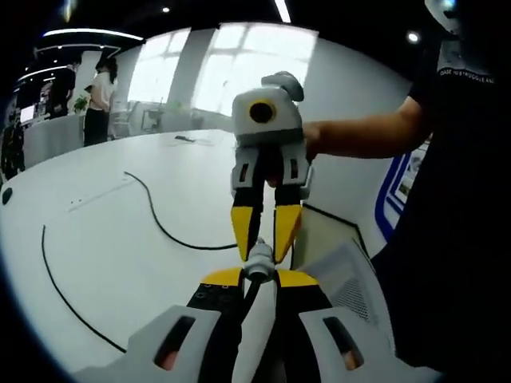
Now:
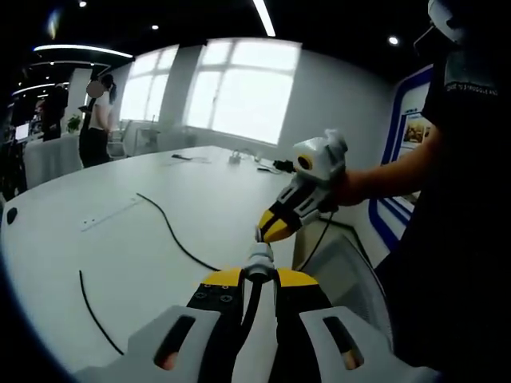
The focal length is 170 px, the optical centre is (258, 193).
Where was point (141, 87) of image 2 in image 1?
[151, 69]
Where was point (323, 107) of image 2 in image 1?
[337, 98]
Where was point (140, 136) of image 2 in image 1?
[147, 118]
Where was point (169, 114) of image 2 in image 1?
[178, 96]
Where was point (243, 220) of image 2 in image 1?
hidden
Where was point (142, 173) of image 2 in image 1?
[139, 153]
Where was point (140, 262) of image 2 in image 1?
[116, 248]
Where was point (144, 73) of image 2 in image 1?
[155, 56]
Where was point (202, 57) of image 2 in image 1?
[214, 40]
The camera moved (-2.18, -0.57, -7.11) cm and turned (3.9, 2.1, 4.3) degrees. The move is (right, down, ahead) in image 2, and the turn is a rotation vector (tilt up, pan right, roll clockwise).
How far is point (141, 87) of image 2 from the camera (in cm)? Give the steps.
Match in image 1: (151, 69)
Lens distortion: too large to triangulate
Depth by eye ≈ 265.0 cm
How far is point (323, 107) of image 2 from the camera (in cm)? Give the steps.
Match in image 1: (337, 98)
Lens distortion: too large to triangulate
Depth by eye ≈ 199.2 cm
